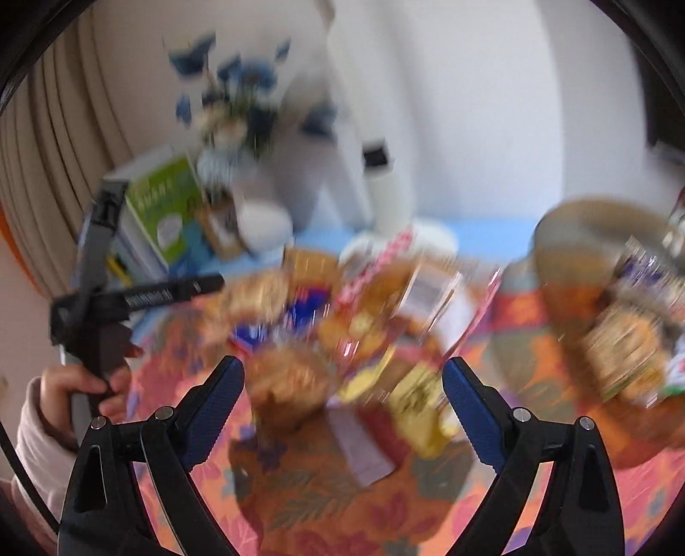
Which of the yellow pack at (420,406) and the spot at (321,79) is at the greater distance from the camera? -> the spot at (321,79)
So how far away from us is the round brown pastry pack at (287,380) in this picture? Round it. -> 0.18 meters
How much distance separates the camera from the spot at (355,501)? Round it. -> 0.14 meters
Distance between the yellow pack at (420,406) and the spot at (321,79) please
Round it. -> 0.41 meters
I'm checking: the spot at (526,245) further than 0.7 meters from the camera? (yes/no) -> no
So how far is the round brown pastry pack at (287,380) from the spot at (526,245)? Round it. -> 0.33 meters
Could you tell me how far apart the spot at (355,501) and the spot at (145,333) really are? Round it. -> 0.46 meters
